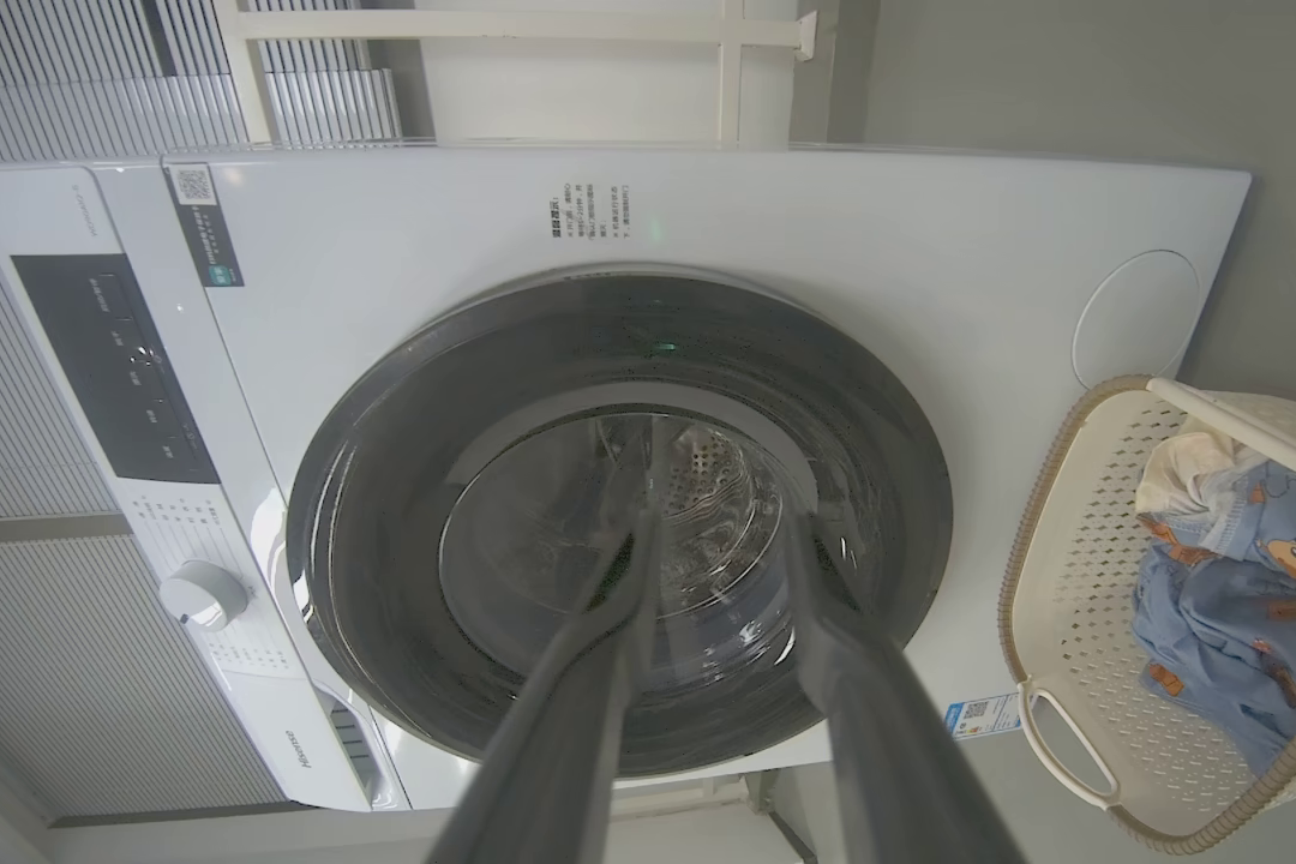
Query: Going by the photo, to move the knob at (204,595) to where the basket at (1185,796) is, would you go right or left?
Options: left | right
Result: right
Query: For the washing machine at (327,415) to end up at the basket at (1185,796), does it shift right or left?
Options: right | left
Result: right
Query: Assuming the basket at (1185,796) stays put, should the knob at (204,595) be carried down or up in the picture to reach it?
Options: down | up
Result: down
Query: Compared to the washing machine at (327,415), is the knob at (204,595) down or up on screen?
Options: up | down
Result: down
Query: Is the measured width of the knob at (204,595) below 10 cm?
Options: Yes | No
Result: Yes
